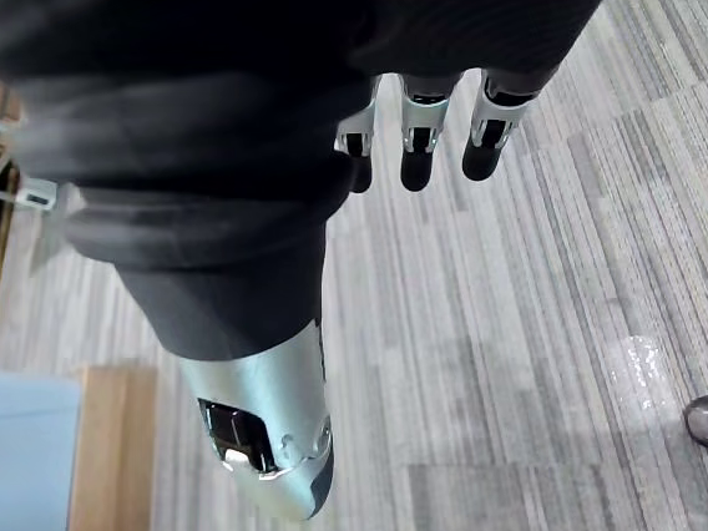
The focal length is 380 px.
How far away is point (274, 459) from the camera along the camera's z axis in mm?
77

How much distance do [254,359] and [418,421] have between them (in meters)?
0.644

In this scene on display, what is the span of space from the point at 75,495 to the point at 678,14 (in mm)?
1570

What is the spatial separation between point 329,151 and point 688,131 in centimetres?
68.4

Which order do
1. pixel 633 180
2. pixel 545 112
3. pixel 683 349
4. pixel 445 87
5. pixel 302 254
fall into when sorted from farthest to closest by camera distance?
pixel 545 112 → pixel 633 180 → pixel 683 349 → pixel 445 87 → pixel 302 254

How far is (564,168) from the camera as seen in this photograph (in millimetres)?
605

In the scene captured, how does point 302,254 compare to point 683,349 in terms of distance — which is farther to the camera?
point 683,349

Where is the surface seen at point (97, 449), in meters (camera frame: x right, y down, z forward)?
(-0.680, 0.489, 1.007)

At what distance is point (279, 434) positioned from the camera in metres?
0.076

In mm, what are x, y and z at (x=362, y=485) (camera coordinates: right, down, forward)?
(15, 401, 683)

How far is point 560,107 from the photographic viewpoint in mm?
625

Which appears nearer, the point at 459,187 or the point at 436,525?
the point at 436,525

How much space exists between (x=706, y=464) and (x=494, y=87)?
22.62 inches

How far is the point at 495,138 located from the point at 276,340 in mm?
125

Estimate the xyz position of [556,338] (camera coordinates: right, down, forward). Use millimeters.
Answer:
(300, 108, 555)

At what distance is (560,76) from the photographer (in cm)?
63.7

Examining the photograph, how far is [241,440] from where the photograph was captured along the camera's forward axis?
7.6cm

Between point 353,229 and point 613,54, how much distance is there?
53.7cm

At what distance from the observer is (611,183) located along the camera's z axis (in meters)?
0.563

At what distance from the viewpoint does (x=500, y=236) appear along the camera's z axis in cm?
63.5

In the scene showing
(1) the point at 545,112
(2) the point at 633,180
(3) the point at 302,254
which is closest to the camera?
(3) the point at 302,254

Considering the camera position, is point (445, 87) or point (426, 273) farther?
point (426, 273)

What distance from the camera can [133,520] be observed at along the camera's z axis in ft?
3.349
